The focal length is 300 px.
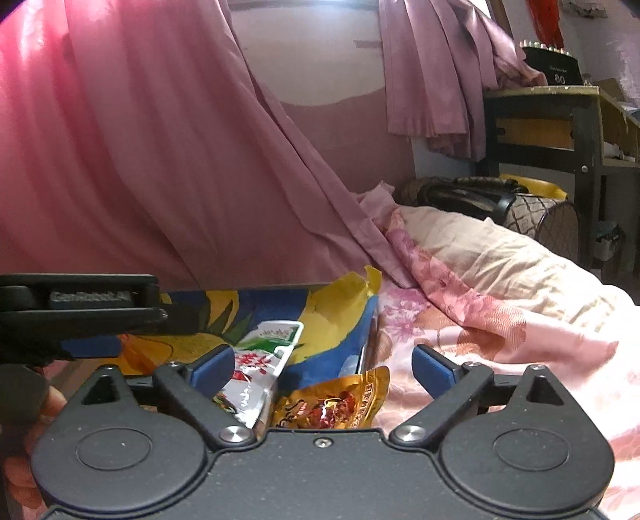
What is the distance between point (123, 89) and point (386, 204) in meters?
0.466

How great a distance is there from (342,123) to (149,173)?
15.20 inches

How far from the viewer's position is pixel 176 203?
432 millimetres

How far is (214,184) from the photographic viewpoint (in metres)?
0.461

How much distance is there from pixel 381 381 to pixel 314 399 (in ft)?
0.171

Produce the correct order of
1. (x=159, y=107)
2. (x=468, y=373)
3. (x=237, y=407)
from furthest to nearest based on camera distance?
1. (x=159, y=107)
2. (x=237, y=407)
3. (x=468, y=373)

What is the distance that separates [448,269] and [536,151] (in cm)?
46.0

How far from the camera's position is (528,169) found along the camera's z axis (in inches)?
21.08

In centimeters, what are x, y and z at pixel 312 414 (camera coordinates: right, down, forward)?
(-0.7, 9.0, 18.0)

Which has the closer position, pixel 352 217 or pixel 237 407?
pixel 237 407

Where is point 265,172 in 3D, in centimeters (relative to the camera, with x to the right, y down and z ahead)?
(-9.1, -16.3, 44.4)

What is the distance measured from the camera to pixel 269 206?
47.3 cm

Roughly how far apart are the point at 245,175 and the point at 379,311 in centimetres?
30.9

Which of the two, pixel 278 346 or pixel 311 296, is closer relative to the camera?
pixel 278 346

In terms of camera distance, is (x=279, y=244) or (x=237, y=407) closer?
(x=237, y=407)

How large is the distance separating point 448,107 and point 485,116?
185 millimetres

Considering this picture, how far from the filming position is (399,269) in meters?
0.375

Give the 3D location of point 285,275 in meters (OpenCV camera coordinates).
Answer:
(-0.059, -0.002, 0.465)

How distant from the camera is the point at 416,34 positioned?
464 mm

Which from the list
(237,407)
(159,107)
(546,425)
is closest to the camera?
(546,425)

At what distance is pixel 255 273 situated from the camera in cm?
48.8

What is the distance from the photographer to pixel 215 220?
47.5 cm

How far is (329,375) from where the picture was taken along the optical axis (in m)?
0.243
